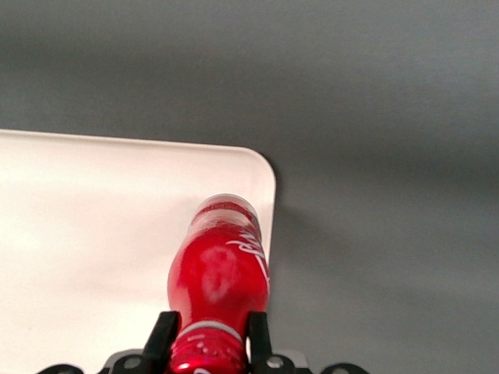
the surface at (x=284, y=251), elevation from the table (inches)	0
